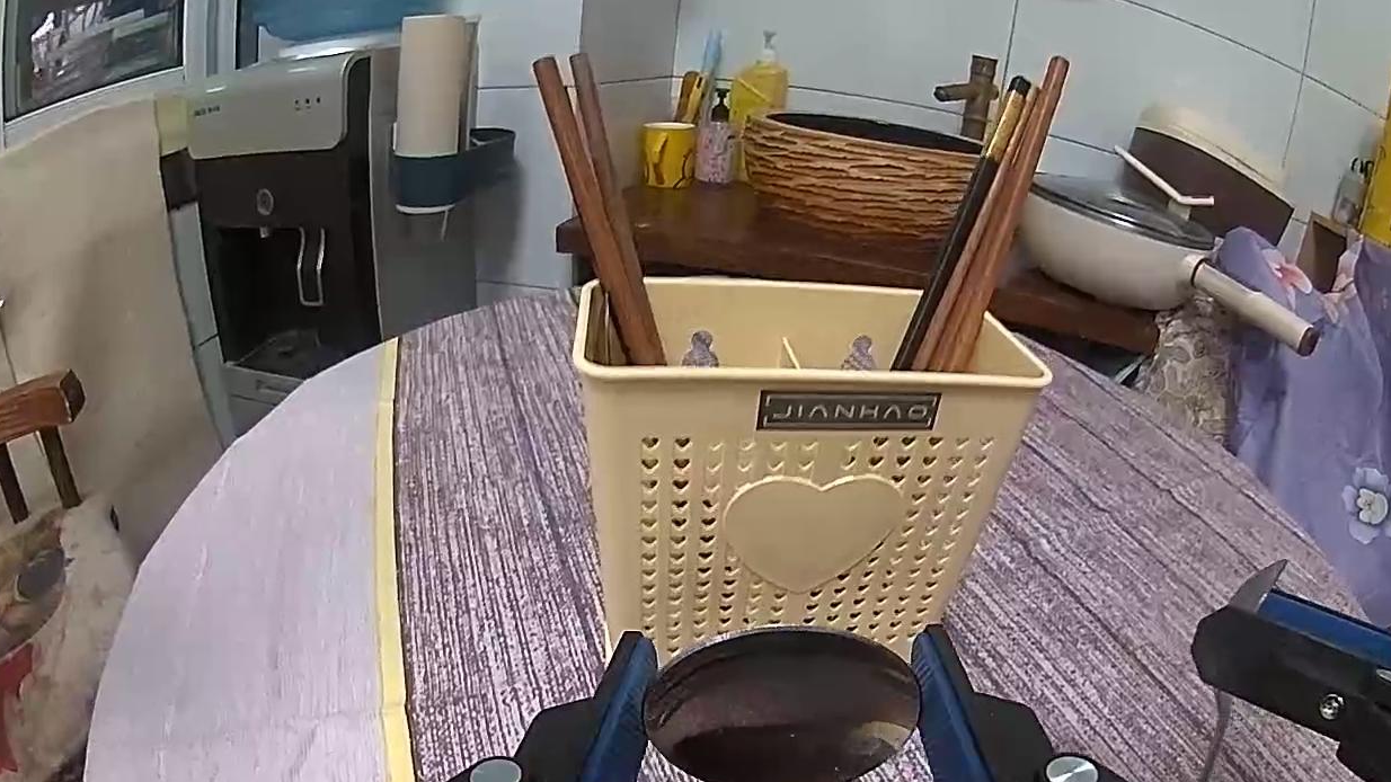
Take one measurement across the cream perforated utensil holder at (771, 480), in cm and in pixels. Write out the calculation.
Actual size ≈ 12.9 cm
Opposite edges: (589, 470), (1009, 462)
Size in pixels = √((1009 - 589)² + (470 - 462)²) = 420 px
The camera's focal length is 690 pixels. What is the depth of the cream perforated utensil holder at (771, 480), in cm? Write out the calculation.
Depth = focal length × actual size / size in pixels = 690 × 12.9 / 420 = 21.2 cm
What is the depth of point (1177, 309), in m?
0.79
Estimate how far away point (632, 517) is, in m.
0.20
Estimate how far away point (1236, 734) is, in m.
0.27
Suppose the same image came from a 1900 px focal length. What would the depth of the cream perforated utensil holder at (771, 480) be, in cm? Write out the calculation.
Depth = focal length × actual size / size in pixels = 1900 × 12.9 / 420 = 58.4 cm
